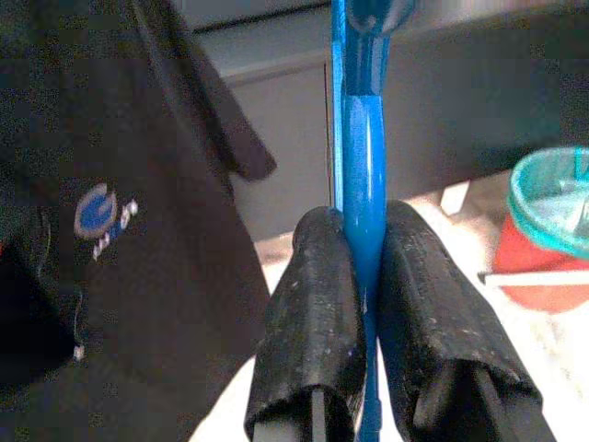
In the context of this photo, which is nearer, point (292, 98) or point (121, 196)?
point (121, 196)

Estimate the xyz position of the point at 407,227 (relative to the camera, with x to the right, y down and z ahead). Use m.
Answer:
(0.023, 0.002, 0.075)

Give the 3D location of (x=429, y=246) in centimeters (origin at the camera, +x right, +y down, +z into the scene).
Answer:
(2.5, 0.6, 7.0)

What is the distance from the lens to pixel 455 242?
920mm

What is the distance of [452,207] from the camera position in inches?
38.43

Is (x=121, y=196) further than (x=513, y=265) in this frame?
No

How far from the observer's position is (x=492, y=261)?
0.87 m

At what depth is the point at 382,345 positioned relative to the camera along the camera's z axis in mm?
72

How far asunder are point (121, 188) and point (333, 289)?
0.25 meters

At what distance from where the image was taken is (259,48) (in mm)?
477

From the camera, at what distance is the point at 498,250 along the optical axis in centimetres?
81.5

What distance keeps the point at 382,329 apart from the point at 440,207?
994 mm

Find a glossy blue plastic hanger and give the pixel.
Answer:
[363, 202]

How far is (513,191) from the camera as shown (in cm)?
67.8

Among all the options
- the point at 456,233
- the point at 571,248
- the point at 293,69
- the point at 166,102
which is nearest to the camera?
the point at 166,102

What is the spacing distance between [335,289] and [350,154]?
0.03 metres

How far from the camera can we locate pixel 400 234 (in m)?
0.07

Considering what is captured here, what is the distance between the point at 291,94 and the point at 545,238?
488mm
